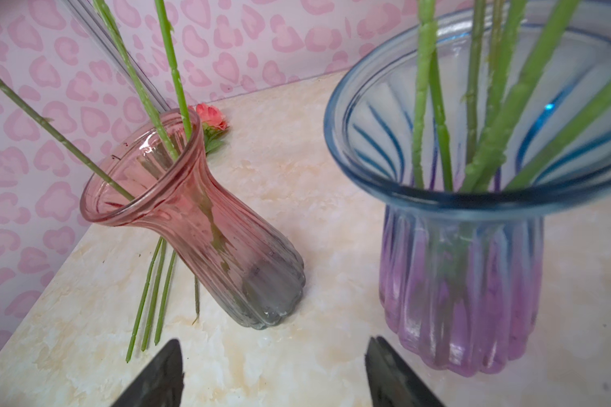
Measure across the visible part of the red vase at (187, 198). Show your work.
Real size: about 21.5 cm
Endpoints: (114, 148), (304, 278)
Apparent size = sqrt((304 - 114)^2 + (278 - 148)^2) = 230 px
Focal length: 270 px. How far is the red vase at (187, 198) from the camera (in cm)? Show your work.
Depth = focal length * real size / apparent size = 270 * 21.5 / 230 = 25.2 cm
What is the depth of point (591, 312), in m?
0.205
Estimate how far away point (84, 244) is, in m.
0.592
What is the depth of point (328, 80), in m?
0.549
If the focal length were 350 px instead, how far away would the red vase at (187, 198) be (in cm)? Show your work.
Depth = focal length * real size / apparent size = 350 * 21.5 / 230 = 32.7 cm
